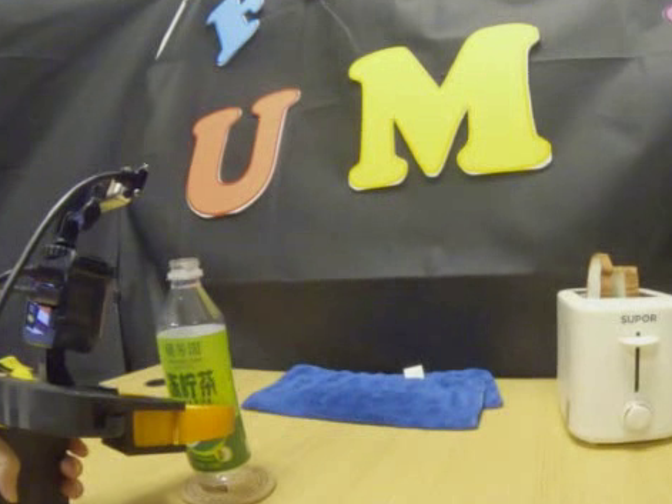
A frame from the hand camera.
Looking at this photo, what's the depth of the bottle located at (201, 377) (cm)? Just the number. 34
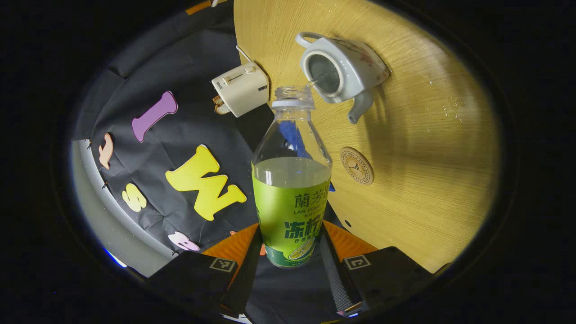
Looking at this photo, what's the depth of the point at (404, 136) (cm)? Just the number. 14
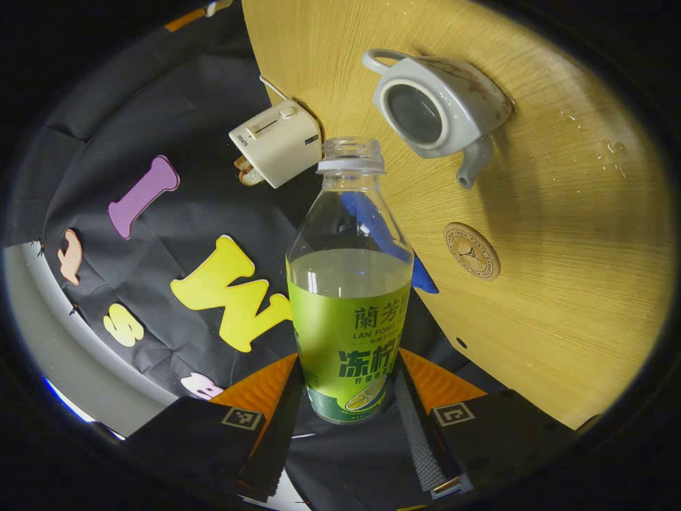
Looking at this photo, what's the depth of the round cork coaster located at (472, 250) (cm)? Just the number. 28
